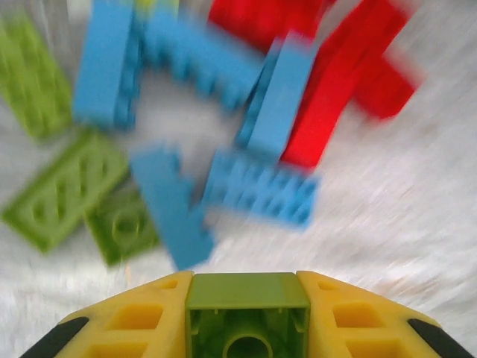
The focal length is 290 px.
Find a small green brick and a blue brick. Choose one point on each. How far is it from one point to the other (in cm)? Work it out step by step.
Small green brick: pixel (120, 224), depth ≈ 15.0 cm
Blue brick: pixel (166, 192), depth ≈ 14.3 cm
Difference in the image plane ≈ 3.1 cm
Depth difference = 15.0 - 14.3 = 0.7 cm
Total distance = √(difference in the image plane² + depth difference²) = √(3.1² + 0.7²) = 3.2 cm
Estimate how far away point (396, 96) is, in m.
0.182
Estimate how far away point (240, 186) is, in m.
0.162
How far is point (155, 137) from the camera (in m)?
0.174
